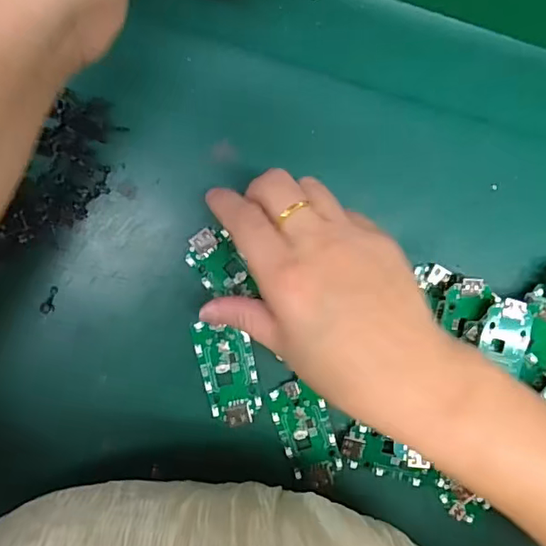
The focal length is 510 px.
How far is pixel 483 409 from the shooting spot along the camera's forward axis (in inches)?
7.94

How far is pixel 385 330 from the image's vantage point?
0.21 meters

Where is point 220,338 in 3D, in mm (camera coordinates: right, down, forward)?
(-30, 37, 289)

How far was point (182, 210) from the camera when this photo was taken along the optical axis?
0.28 m

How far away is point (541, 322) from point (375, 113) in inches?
5.96

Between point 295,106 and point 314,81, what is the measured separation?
1.7 centimetres

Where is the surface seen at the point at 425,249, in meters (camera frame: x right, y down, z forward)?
(0.089, -0.014, 0.297)

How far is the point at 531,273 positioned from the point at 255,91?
194mm

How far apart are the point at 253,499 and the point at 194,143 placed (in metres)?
0.18

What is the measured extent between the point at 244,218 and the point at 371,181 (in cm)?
9.6

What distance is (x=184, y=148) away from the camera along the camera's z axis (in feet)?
0.92

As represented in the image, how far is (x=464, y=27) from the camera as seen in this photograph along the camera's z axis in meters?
0.29

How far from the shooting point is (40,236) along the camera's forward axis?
0.27m

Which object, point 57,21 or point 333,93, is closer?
point 57,21

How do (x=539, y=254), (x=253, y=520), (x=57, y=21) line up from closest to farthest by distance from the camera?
(x=57, y=21) → (x=253, y=520) → (x=539, y=254)

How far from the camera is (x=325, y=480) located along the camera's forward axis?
0.970 feet

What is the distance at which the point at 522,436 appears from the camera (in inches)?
7.98

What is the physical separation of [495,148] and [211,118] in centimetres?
16.6

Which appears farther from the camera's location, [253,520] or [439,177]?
[439,177]

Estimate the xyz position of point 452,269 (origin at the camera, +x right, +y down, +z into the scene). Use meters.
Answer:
(0.106, -0.002, 0.300)

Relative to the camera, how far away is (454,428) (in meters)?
0.20

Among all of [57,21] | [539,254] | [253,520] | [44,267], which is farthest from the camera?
[539,254]

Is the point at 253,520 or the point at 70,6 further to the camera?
the point at 253,520
